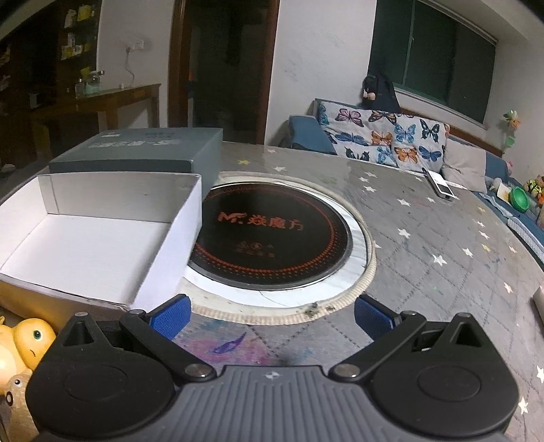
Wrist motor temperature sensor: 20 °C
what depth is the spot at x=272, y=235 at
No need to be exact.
Depth: 30cm.
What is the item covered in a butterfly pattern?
It is a cushioned seat, like a sofa, with butterflies printed on its fabric.
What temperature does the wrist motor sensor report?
20 °C.
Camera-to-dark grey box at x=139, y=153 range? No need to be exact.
Depth: 30cm.
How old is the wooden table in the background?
Can't tell from a photo.
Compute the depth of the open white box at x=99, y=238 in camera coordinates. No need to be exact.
It's 25cm away.
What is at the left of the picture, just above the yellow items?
An open white box.
